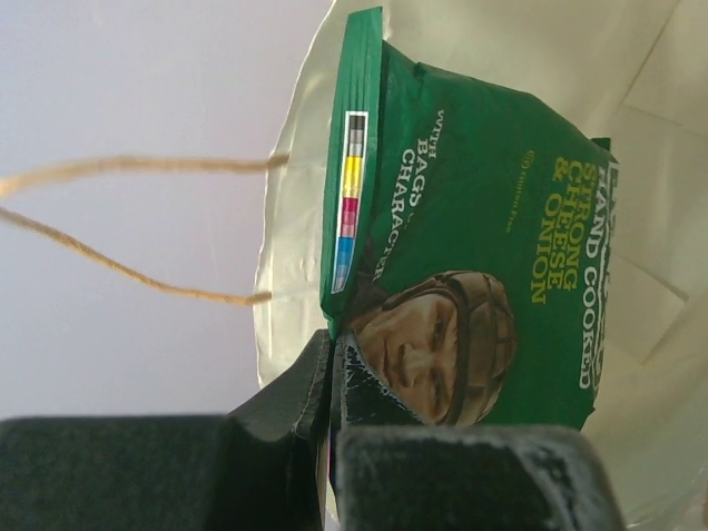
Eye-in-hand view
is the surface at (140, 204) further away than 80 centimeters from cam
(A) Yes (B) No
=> B
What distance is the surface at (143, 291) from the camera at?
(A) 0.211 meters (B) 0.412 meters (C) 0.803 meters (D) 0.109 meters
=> B
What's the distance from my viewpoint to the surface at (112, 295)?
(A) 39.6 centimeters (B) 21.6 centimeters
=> A
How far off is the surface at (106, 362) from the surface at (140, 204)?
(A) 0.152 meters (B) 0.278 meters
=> A
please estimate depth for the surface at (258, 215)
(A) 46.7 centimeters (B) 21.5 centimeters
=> A
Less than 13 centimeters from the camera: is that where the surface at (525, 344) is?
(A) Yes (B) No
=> B
